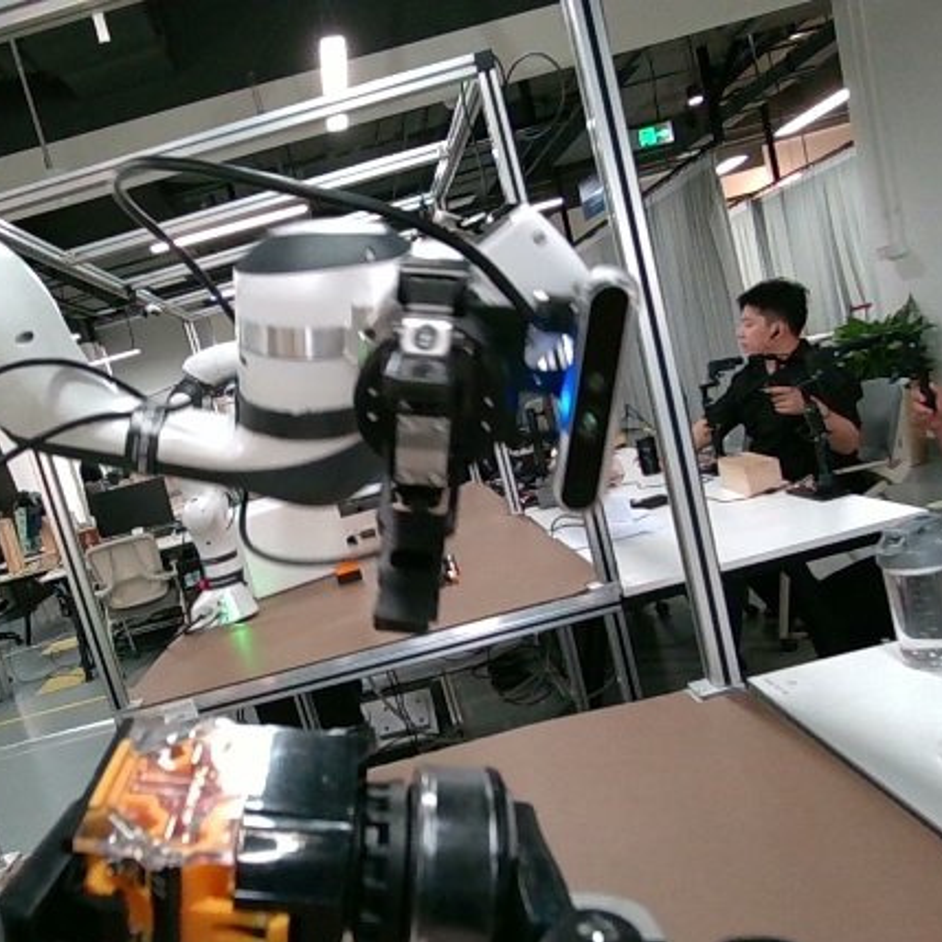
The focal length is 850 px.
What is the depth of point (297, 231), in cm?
41.8
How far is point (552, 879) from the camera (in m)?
0.126
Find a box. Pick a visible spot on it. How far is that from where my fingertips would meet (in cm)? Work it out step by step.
Where the fingertips would meet: at (307, 840), depth ≈ 16.4 cm
Box: at (745, 473), depth ≈ 250.7 cm
Forward = object depth - fingertip depth = 250.7 - 16.4 = 234.3 cm
Right of the fingertips ≈ 114.3 cm
Down from the fingertips ≈ -23.0 cm
Straight-line distance = √(forward² + right² + down²) = √(234.3² + 114.3² + (-23.0)²) = 261.7 cm
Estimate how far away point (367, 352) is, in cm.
39.6
